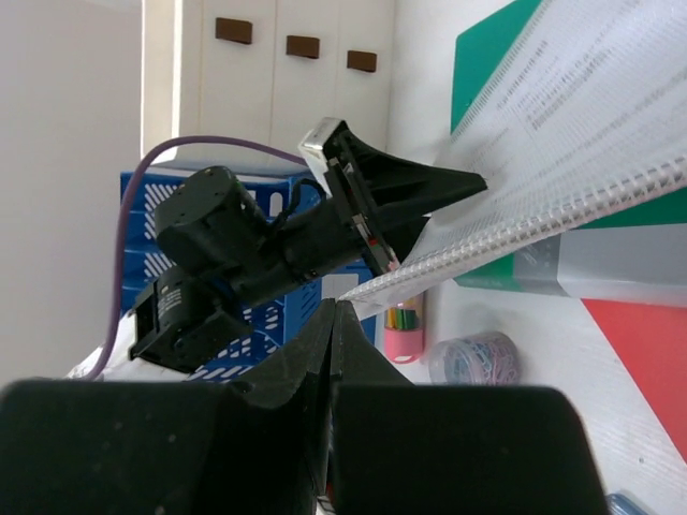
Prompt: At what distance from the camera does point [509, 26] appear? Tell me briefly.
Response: Approximately 353 mm.

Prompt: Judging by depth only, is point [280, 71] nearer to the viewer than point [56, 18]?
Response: yes

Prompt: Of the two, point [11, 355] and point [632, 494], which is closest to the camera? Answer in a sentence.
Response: Point [632, 494] is closer to the camera.

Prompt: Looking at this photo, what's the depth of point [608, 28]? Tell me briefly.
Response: 271 mm from the camera.

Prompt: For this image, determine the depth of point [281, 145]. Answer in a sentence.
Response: The camera is 478 mm from point [281, 145].

